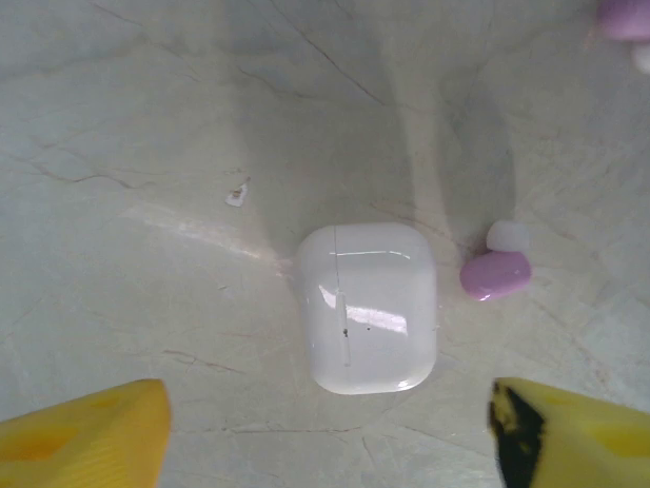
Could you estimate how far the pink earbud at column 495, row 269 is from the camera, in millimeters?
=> I'd estimate 128 mm.
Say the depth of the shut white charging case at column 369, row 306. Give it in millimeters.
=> About 129 mm from the camera.
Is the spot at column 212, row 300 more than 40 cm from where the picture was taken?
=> No
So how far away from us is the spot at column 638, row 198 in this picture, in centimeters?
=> Approximately 12.8 cm.
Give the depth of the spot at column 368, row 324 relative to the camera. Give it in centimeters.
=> Roughly 13.0 cm from the viewpoint.
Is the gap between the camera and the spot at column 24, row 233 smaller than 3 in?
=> No
